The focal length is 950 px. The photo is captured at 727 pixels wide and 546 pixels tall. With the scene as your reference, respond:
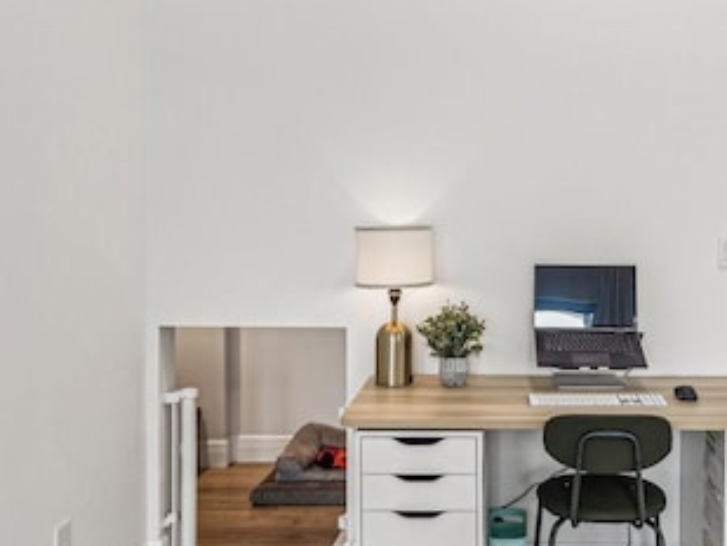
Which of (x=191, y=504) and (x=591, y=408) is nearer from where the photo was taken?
(x=591, y=408)

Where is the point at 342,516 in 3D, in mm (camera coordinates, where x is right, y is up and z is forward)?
(-74, -999, 4056)

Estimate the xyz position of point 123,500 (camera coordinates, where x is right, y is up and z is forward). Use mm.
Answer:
(-785, -749, 3369)

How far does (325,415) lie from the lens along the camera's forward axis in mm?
4870

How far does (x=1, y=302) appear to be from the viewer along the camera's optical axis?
2532 mm

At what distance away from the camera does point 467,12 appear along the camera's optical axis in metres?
3.29

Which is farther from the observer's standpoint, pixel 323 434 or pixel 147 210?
pixel 323 434

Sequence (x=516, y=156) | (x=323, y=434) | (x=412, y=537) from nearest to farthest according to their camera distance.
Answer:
(x=412, y=537), (x=516, y=156), (x=323, y=434)

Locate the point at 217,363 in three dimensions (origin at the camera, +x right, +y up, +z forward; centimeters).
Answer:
(-70, -43, 484)

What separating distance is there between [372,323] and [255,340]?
1.56 meters

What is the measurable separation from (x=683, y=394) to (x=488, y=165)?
1.03 meters

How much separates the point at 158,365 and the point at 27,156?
3.70 ft

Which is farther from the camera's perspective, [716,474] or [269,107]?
[269,107]

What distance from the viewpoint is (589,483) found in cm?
291

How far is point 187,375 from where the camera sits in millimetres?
4890

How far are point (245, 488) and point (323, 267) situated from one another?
5.03 feet

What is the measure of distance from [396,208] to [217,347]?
5.73ft

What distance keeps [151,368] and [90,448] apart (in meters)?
0.49

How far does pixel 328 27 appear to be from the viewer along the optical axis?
336 cm

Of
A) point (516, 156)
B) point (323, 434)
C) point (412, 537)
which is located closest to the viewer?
point (412, 537)

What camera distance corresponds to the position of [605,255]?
10.8 ft

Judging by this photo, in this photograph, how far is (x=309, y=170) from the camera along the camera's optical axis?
342 centimetres

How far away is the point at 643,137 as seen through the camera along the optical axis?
127 inches
